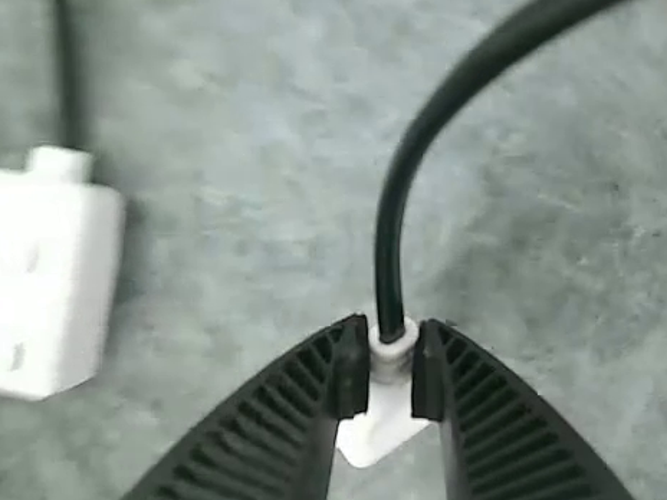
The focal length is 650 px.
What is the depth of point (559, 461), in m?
0.09
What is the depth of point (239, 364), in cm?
17.8
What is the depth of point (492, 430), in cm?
9.9
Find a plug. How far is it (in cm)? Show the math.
Location: (40, 227)
Opposite edges: (43, 147), (43, 397)
Span in pixels = 397 - 147 = 250 px
Actual span ~ 6.2 cm
Depth = focal length * actual span / span in pixels = 650 * 6.2 / 250 = 16.1 cm
